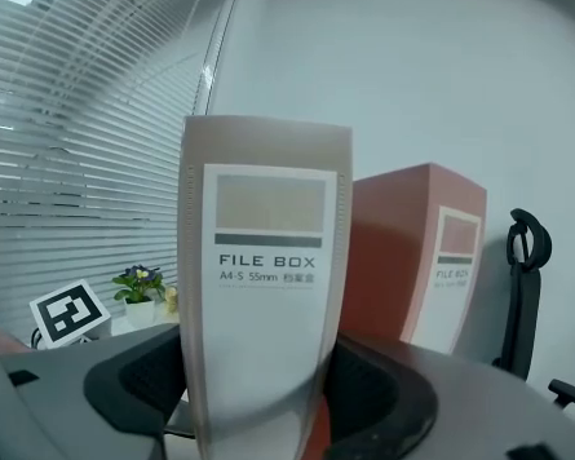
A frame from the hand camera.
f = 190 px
lens-to-beige file box at [264, 284] distance: 2.5 in
less depth (the pink file box at [410, 260] vs the spot at pixel [371, 234]): the pink file box at [410, 260]
estimated depth of the spot at pixel [410, 109]: 25.5 in
